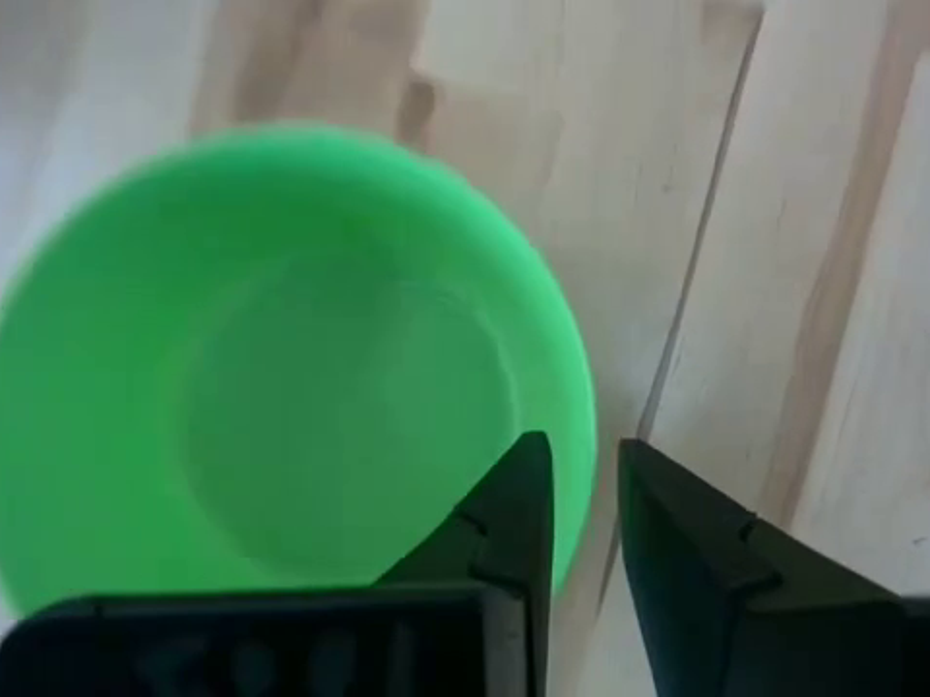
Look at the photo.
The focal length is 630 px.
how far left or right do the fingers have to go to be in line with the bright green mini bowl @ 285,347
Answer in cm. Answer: left 7.5
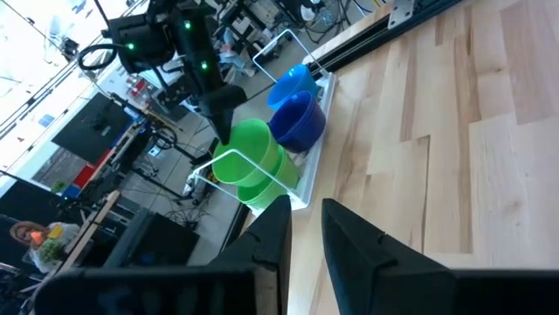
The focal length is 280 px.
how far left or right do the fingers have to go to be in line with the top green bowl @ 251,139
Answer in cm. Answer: left 6.3
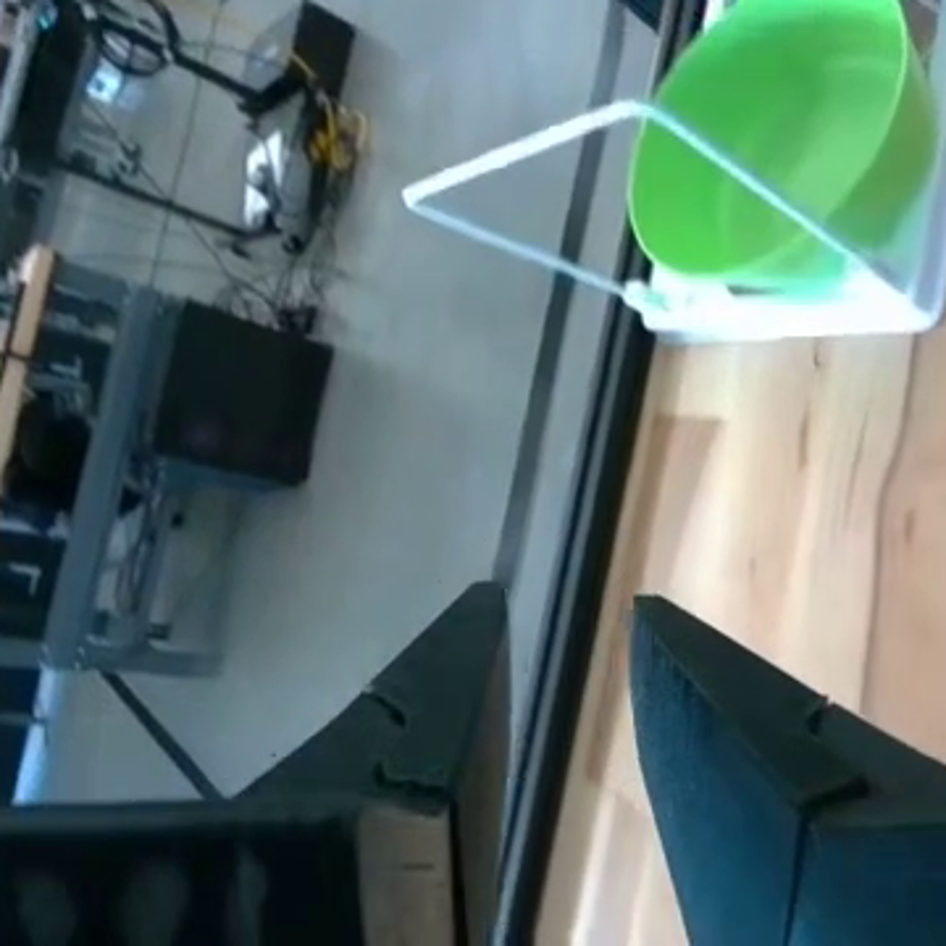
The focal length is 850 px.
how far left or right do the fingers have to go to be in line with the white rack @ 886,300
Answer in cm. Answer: right 13.2
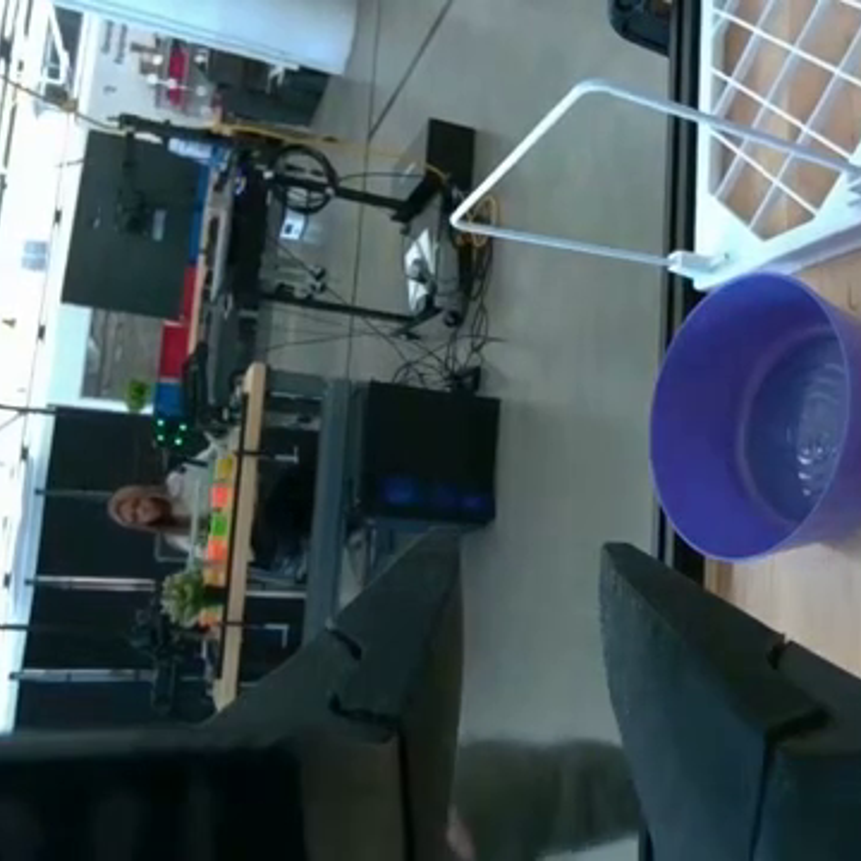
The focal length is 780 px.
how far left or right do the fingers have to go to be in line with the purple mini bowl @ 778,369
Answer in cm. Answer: right 13.4
